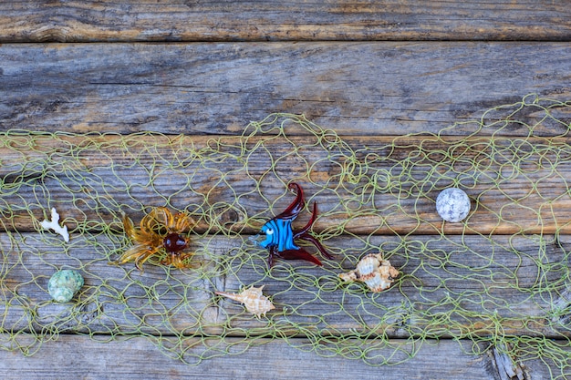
Question: From the camera, how far is the white coral piece? A rough figure will do. Tell me briefly.
Answer: Around 99 cm.

Question: From the camera, how far is the speckled round stone seen at (452, 204)? A rough figure will do. Tell me briefly.
Answer: Around 96 cm.

Question: From the camera, how far is the spiny conch shell seen at (373, 272)? A rough figure will do. Tell me briefly.
Answer: Around 95 cm.

Question: From the camera, how far is the blue glass fish? A rough figure will do. Tell me briefly.
Answer: Around 95 cm.

